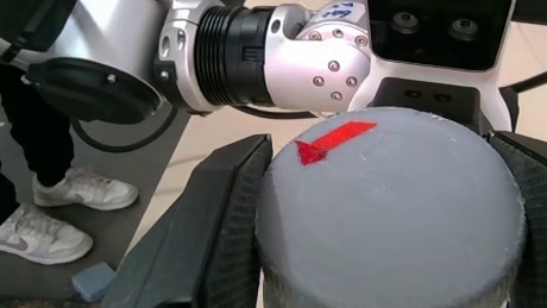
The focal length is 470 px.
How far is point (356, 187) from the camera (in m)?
0.08
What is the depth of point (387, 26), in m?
0.14
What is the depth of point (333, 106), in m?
0.23
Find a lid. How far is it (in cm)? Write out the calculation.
Pixel: (389, 219)
Edges: (257, 230), (523, 230)
Size in the image = 523 - 257 = 266 px
True size ≈ 4.5 cm
Distance = focal length × true size / size in the image = 470 × 4.5 / 266 = 8.0 cm
